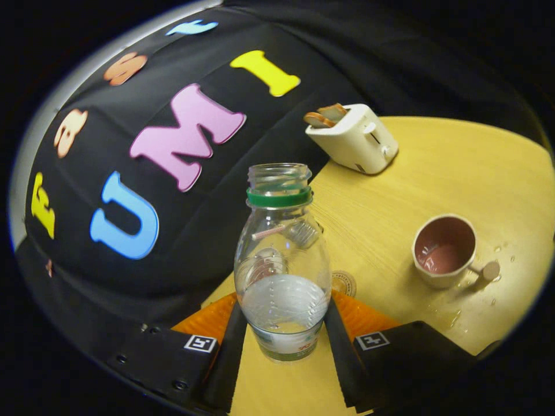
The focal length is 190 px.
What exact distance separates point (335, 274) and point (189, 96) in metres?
0.773

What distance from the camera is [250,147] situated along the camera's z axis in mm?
628

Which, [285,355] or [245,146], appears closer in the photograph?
[285,355]

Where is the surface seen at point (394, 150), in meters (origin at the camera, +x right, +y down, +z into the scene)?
(0.285, -0.168, 0.383)

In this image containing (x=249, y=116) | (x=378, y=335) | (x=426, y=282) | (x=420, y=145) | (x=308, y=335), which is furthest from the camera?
(x=249, y=116)

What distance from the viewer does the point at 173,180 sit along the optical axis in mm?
566

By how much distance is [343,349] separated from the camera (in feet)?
0.198

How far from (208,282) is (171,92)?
871 mm

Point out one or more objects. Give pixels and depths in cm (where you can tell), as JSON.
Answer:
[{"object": "clear plastic bottle", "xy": [283, 260]}, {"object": "small round coaster", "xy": [344, 283], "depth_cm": 29.5}, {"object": "wooden worktop", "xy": [433, 174], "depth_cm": 28.7}, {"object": "cream toaster", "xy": [355, 138], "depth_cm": 35.8}, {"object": "cup", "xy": [444, 250], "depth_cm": 18.0}]

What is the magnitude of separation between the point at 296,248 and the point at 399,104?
1.111 m

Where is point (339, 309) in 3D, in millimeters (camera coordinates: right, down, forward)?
(39, 74, 100)

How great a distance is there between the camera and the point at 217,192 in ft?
2.044

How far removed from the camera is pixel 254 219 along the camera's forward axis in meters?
0.093

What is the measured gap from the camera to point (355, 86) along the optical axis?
743 millimetres

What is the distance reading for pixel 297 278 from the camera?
0.287ft

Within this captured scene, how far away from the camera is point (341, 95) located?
0.718 meters

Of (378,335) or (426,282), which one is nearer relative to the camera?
(378,335)

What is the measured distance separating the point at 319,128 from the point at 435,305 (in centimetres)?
49.2
